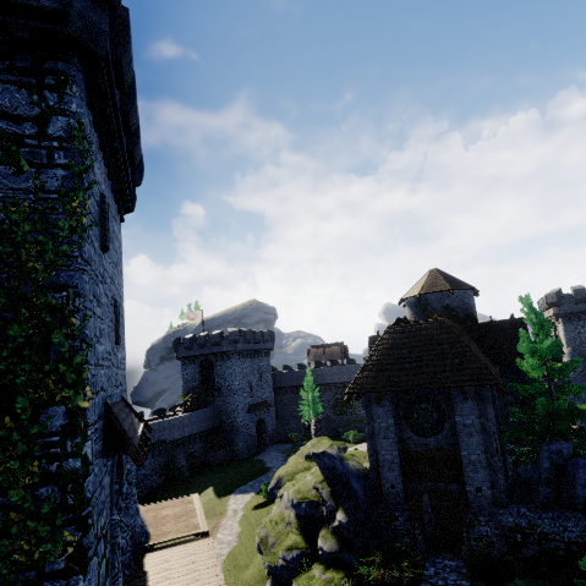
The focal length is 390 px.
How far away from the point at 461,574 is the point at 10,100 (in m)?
21.5

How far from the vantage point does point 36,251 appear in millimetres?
8277

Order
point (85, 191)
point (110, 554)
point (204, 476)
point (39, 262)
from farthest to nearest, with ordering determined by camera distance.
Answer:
point (204, 476), point (110, 554), point (85, 191), point (39, 262)

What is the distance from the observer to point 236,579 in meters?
22.0

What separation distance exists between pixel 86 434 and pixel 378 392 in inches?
536

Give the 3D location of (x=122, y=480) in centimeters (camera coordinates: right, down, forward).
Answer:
(-573, 637, 1357)

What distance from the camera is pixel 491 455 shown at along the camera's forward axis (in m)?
16.7

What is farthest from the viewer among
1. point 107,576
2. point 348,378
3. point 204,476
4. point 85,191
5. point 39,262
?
point 348,378

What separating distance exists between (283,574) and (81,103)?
19.9 m

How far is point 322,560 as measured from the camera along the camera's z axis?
17174 millimetres

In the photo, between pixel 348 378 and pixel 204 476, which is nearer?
pixel 204 476

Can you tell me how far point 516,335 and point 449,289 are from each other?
18.8ft

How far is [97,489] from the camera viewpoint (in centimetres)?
884

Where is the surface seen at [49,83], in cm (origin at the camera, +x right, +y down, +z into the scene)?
(-537, -463, 904)

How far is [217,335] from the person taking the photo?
5576 cm

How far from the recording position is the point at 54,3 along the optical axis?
8.94 meters

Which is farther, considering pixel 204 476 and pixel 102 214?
pixel 204 476

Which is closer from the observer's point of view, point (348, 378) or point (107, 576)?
point (107, 576)

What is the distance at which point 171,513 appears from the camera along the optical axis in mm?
17921

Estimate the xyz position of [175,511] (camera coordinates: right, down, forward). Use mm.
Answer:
(-5283, 9986, 18039)

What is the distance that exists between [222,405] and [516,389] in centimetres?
4329

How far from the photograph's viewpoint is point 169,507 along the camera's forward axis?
18.8m

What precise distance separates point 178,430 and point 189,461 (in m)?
4.77
